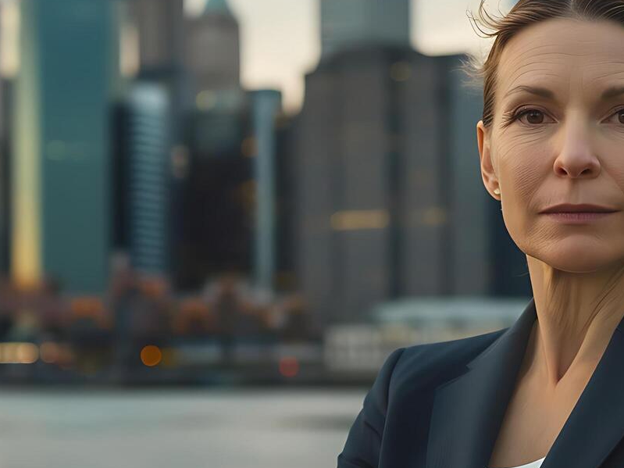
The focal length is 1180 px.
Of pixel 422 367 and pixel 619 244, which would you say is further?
pixel 422 367

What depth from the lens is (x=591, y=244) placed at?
5.21 feet

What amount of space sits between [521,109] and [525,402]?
45 cm

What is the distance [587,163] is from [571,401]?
36cm

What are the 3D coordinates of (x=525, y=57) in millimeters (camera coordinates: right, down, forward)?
(300, -249, 1653)

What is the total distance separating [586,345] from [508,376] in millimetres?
140

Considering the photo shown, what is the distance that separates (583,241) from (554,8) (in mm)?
332

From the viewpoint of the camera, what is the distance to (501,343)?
5.98ft

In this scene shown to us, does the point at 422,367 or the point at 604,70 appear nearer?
the point at 604,70

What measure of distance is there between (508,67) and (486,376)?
1.54 ft

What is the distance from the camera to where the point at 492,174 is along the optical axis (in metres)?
1.79

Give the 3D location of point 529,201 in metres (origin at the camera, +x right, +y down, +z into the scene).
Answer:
(0.30, -0.05, 1.62)

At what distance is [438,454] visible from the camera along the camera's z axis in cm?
175

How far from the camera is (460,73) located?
2.03 meters

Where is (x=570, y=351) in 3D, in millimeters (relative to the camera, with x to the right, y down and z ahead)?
(387, 175, 1737)

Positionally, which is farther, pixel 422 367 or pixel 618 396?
pixel 422 367

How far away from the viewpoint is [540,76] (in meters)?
1.61

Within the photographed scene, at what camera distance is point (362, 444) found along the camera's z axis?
75.5 inches

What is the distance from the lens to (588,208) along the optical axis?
157cm

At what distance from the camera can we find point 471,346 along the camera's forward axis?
1.97m

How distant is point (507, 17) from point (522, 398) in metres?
0.57
